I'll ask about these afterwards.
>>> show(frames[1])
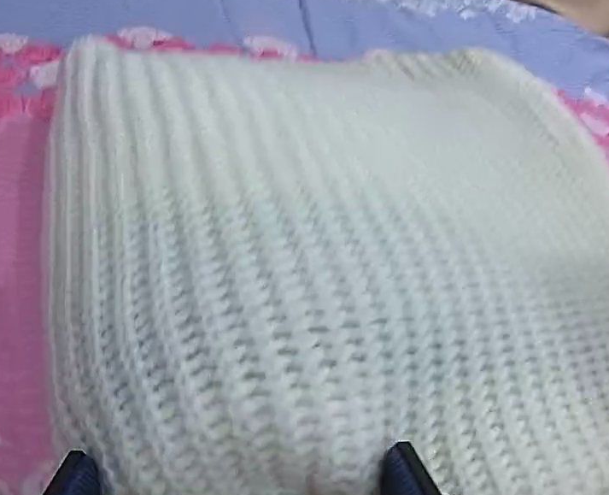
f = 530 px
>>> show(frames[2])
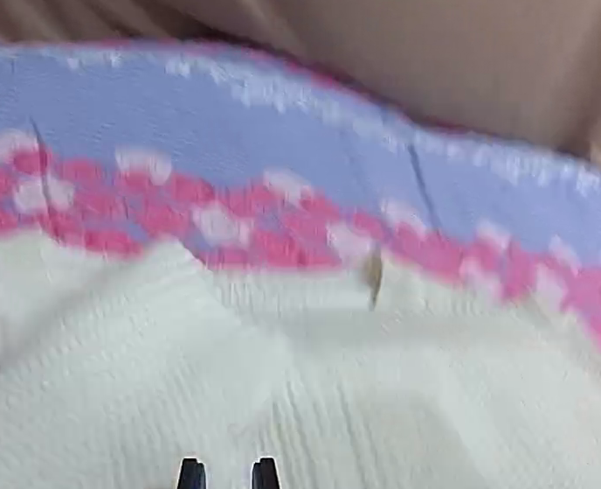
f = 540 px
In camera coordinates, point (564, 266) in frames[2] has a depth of 43.0cm.
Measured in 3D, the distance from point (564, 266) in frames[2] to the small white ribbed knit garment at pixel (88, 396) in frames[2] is 40.7cm.
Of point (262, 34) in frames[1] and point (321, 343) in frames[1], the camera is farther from point (262, 34) in frames[1].
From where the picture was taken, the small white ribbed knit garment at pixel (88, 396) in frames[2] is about 15.2cm away.
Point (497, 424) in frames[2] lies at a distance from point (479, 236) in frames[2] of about 21.5cm.
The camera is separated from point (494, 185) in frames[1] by 18.1cm.
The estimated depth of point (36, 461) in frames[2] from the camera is 13.1cm.
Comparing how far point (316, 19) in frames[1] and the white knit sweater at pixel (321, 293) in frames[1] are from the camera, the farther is point (316, 19) in frames[1].
